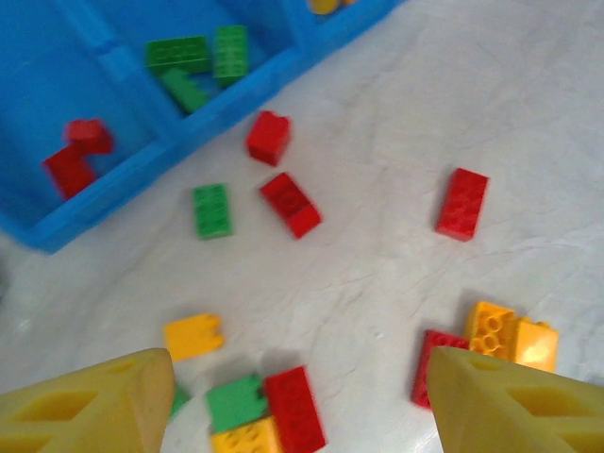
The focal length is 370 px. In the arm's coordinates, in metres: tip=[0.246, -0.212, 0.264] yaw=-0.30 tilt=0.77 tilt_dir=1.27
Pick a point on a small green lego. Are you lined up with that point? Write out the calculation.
Small green lego: at (187, 54)
Spot straight below the gripper: (298, 352)
Error right in the image ≈ -0.113 m
Error up in the image ≈ 0.297 m
Image right, in the arm's axes = (cos(yaw), sin(yaw)) = (cos(-0.30), sin(-0.30)) = (0.955, -0.296)
Image up, in the arm's axes = (-sin(yaw), cos(yaw)) = (0.296, 0.955)
Move = error right × image right + error up × image up = -0.113 × (0.955, -0.296) + 0.297 × (0.296, 0.955) = (-0.020, 0.317) m
Goal = tip + move = (0.246, -0.212) + (-0.020, 0.317) = (0.226, 0.105) m
Distance to move = √((-0.020)² + 0.317²) = 0.318 m
Lined up (within 0.02 m)? 0.318 ≥ 0.02, so no
